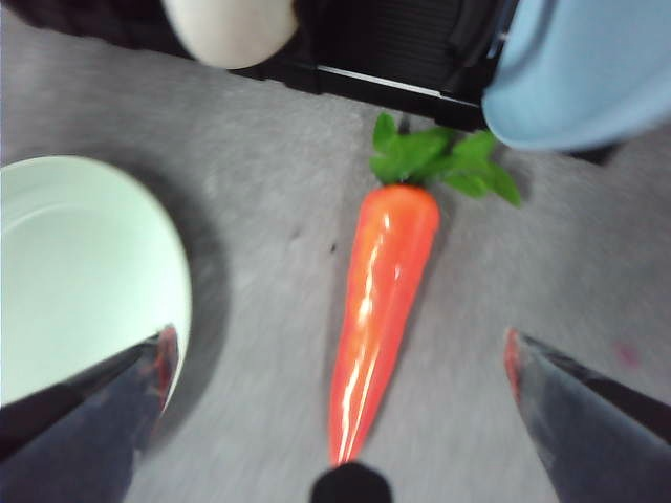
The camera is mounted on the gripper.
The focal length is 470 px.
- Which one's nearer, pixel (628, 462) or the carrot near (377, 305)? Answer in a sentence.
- When pixel (628, 462) and the carrot near (377, 305) are compared by distance to the camera, the closer is pixel (628, 462).
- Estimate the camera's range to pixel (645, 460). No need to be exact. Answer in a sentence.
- Pixel (645, 460) appears at a camera distance of 82 millimetres.
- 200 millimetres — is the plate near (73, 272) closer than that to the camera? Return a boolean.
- false
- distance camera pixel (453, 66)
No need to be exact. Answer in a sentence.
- The distance from the camera to pixel (453, 66) comes out to 263 millimetres.
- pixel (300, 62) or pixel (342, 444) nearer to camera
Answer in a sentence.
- Comparing pixel (300, 62) with pixel (342, 444), the nearer to the camera is pixel (342, 444).
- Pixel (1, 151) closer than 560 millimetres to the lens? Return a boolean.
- true
